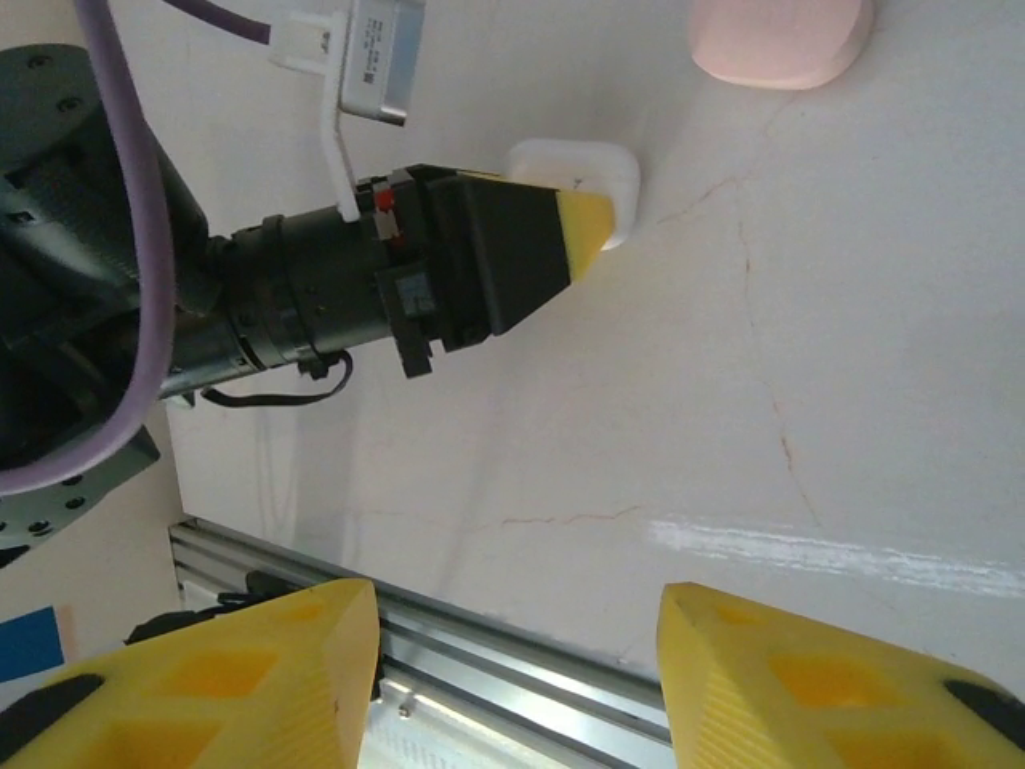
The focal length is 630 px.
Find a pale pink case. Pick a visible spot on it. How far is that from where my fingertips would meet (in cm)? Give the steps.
Where the fingertips would meet: pixel (518, 609), depth ~ 9.4 cm
Pale pink case: pixel (763, 44), depth ~ 21.2 cm
Ahead = object depth - fingertip depth = 21.2 - 9.4 = 11.8 cm
Right of the fingertips ~ 8.5 cm
Down from the fingertips ~ -14.9 cm
Distance = sqrt(ahead**2 + right**2 + down**2) = sqrt(11.8**2 + 8.5**2 + (-14.9)**2) = 20.8 cm
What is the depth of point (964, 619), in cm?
21.9
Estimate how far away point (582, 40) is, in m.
0.28
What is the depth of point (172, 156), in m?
0.59
